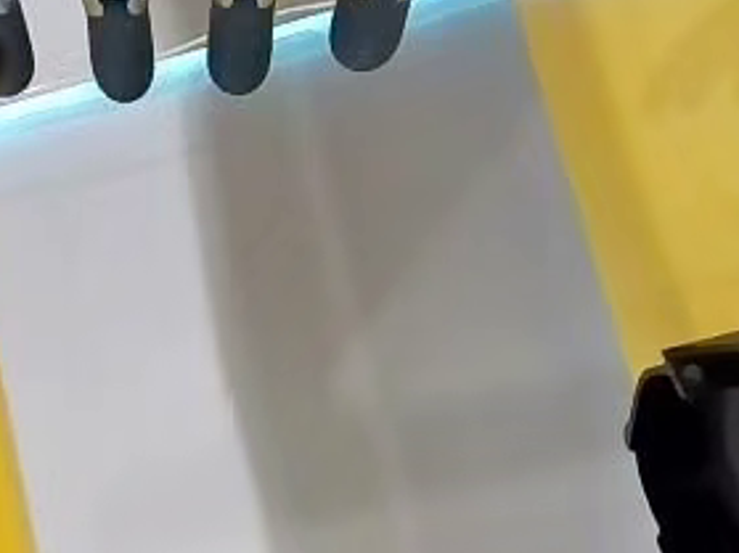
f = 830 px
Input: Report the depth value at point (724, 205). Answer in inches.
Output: roughly 6.9 in
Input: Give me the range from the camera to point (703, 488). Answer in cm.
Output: roughly 17.5 cm
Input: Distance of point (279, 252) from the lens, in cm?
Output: roughly 61.1 cm
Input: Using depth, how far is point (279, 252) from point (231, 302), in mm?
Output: roughly 52 mm
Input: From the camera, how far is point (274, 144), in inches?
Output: roughly 23.9 in
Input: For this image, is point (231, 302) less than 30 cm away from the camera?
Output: no
